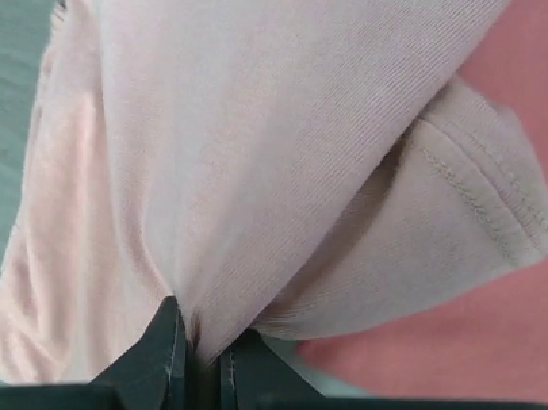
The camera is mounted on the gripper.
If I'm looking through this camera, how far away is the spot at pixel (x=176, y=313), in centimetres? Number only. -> 12
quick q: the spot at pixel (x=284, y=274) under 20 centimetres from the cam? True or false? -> true
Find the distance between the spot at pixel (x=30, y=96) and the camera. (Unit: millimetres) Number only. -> 269
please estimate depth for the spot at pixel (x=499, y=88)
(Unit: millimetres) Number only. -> 198
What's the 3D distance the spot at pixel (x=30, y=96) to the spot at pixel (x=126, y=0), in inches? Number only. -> 5
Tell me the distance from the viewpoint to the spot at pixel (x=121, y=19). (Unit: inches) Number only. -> 7
